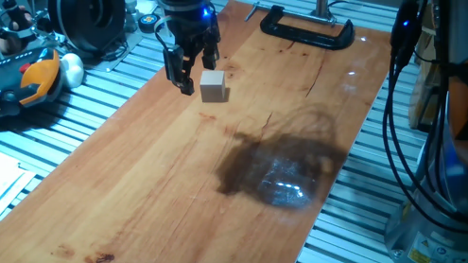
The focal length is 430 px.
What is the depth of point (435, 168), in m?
0.692
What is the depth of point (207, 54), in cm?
84.6
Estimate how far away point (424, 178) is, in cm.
70.4
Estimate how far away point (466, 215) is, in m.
0.655
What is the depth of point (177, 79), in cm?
75.9
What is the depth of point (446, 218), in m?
0.670
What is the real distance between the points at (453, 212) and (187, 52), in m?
0.508
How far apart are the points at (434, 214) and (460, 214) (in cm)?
4.0
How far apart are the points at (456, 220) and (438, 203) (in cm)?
3.6
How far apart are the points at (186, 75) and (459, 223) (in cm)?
51.3
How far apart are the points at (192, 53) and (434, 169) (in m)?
0.450
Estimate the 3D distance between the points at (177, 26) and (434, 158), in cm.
47.3
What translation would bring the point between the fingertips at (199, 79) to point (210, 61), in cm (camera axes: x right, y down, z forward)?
2.1, -3.8, 1.4
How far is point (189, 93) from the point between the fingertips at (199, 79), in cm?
4.9
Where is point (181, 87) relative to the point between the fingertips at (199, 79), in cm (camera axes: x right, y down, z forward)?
-2.7, 2.3, -4.6
